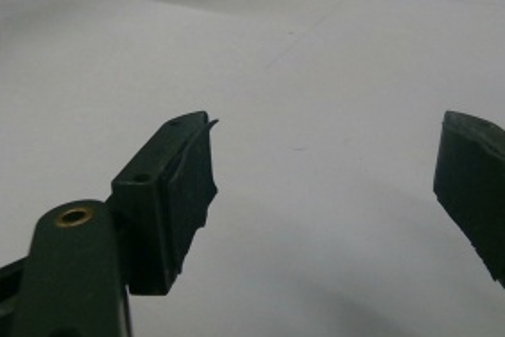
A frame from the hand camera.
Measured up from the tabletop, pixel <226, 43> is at 0.0 centimetres.
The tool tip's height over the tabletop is 5.2 centimetres.
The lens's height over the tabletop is 13.1 centimetres.
